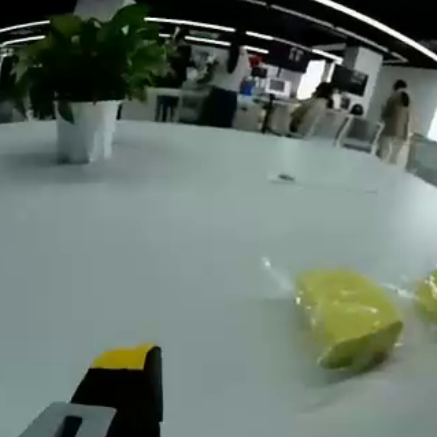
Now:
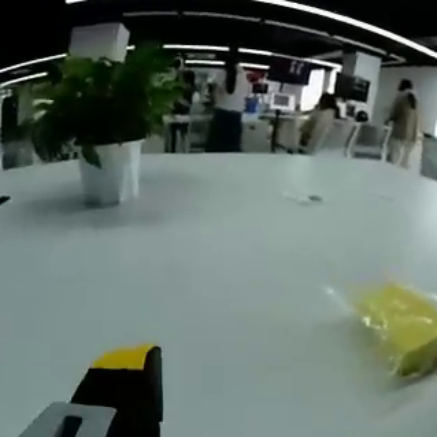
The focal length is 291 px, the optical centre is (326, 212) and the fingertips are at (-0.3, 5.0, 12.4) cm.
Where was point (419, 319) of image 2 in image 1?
[364, 309]
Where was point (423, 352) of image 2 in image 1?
[362, 345]
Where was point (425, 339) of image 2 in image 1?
[364, 330]
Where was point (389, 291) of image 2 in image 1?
[337, 274]
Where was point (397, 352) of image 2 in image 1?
[328, 341]
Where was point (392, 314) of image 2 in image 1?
[331, 299]
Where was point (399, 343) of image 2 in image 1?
[334, 332]
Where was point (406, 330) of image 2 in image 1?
[344, 318]
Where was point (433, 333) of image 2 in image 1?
[374, 325]
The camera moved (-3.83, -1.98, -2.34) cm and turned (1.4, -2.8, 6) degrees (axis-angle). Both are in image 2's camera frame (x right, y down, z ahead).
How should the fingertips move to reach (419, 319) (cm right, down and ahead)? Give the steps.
Same point in image 1: (364, 309)
Lens distortion: too large to triangulate
Depth by eye ≈ 26.5 cm
Right of the camera ≈ 9.2 cm
Down from the camera ≈ 10.7 cm
Offset = (right, down, depth) - fingertips = (9.2, 10.7, 26.5) - (-0.3, 5.0, 12.4) = (9.5, 5.7, 14.1) cm
If I closed now, would that point be between the fingertips? no
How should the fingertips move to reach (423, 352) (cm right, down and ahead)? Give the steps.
Same point in image 1: (362, 345)
Lens distortion: too large to triangulate
Depth by eye ≈ 23.5 cm
Right of the camera ≈ 8.9 cm
Down from the camera ≈ 12.9 cm
Offset = (right, down, depth) - fingertips = (8.9, 12.9, 23.5) - (-0.3, 5.0, 12.4) = (9.2, 7.9, 11.1) cm
If I closed now, would that point be between the fingertips? no
